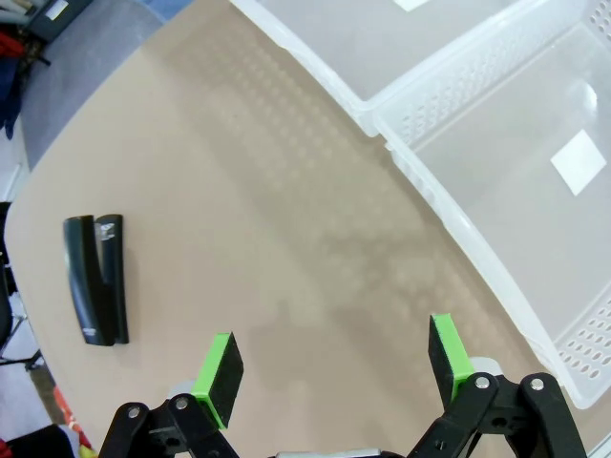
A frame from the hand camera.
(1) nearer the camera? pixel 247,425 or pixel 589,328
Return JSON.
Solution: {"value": "pixel 589,328"}
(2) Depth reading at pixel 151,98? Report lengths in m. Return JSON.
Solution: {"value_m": 0.302}
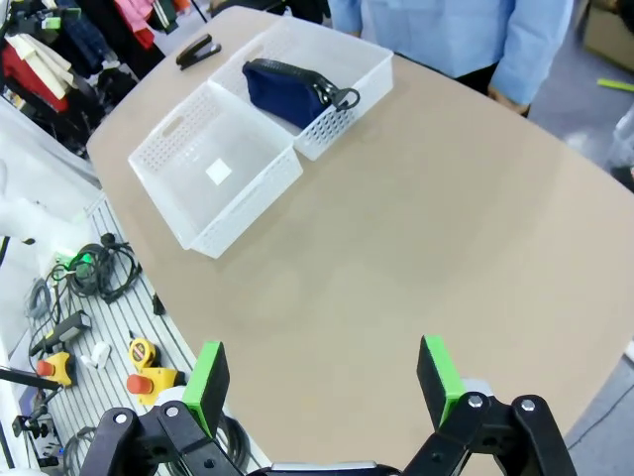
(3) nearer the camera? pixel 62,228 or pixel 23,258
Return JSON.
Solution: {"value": "pixel 62,228"}
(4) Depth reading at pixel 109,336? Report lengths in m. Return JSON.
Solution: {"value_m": 0.735}
